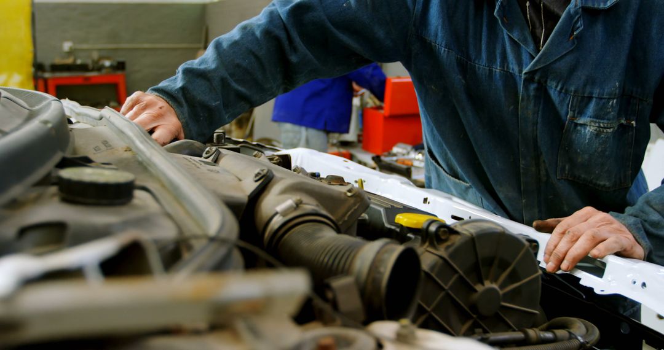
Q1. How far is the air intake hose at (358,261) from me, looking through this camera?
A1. The camera sees the air intake hose at (358,261) at a depth of 96.4 centimetres.

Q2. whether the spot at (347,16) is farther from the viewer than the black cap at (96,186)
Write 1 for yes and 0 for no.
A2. 1

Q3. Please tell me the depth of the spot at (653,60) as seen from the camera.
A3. Seen from the camera, the spot at (653,60) lies at a depth of 127.5 centimetres.

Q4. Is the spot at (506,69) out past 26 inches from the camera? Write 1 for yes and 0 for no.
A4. 1

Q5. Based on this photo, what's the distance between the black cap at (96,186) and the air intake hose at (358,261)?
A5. The real-world distance between the black cap at (96,186) and the air intake hose at (358,261) is approximately 28.4 centimetres.

